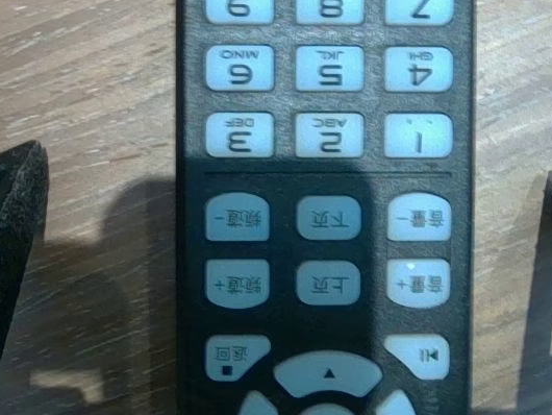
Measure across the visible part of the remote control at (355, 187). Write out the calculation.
True size: about 4.9 cm
Endpoints: (177, 187), (472, 187)
Apparent size = 472 - 177 = 295 px
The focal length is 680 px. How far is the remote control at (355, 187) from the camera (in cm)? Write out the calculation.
Distance = focal length * true size / apparent size = 680 * 4.9 / 295 = 11.3 cm
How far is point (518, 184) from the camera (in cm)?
13.2
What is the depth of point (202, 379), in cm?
11.2
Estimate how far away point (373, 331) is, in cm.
11.2
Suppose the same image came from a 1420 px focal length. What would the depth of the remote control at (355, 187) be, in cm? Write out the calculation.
Distance = focal length * true size / apparent size = 1420 * 4.9 / 295 = 23.6 cm
